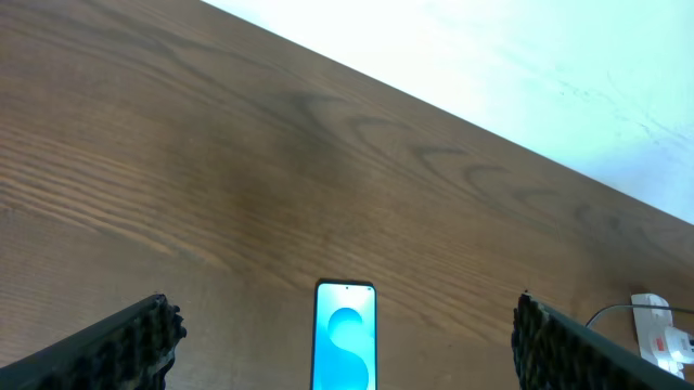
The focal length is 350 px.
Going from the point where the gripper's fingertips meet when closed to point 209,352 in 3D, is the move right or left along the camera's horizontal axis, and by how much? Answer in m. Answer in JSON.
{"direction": "left", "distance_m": 0.141}

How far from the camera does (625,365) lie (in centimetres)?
6.3

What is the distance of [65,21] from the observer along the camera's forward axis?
1.381 ft

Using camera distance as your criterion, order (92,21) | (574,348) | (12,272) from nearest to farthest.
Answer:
(574,348)
(12,272)
(92,21)

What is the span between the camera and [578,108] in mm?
541

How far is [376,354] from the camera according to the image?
0.411 metres

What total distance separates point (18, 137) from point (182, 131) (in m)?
0.154

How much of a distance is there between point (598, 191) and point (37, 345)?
2.793 feet

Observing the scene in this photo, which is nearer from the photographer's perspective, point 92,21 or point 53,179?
point 53,179

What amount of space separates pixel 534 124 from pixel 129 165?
59.4cm

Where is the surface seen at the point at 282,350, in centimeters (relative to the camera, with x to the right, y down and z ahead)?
(-7.3, 16.7, 37.7)

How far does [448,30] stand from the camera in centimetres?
46.7

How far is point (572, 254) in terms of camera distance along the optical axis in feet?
1.931

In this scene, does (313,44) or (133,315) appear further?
(313,44)

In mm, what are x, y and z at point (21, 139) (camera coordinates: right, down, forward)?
(-340, -58, 360)

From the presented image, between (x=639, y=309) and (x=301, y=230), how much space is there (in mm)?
579

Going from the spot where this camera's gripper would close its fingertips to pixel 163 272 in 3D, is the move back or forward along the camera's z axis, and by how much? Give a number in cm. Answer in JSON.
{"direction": "forward", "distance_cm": 26.8}

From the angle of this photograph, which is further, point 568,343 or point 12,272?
point 12,272

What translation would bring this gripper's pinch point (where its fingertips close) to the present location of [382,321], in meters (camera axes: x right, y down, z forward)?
(0.040, 0.119, 0.333)

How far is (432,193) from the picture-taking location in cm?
52.5

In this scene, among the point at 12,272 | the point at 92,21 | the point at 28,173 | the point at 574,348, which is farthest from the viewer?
the point at 92,21

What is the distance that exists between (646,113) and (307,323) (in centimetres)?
57.7

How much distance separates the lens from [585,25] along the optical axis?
42.8cm

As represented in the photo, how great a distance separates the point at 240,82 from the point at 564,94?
472mm

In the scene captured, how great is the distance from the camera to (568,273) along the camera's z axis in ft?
1.870

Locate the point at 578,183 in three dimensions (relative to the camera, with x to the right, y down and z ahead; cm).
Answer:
(43.2, -2.3, 66.1)

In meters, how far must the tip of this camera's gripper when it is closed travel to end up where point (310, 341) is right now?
0.325
